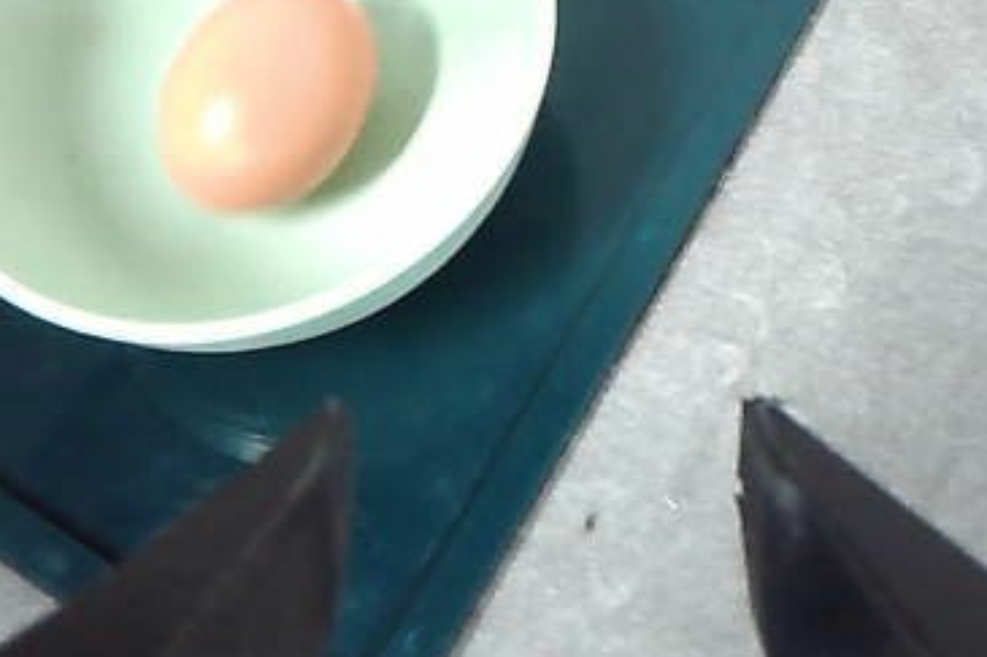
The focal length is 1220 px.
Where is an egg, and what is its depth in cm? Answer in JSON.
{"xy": [266, 90], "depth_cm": 25.9}
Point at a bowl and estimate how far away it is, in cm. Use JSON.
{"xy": [6, 17], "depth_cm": 26.7}
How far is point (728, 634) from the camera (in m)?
0.249
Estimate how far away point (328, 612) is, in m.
0.111
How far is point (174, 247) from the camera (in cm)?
27.1
